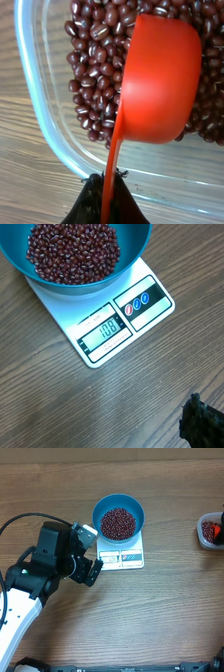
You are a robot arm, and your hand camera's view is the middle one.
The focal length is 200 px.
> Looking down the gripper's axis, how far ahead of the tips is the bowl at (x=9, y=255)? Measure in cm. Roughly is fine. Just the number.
15
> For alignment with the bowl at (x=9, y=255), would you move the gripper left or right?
left
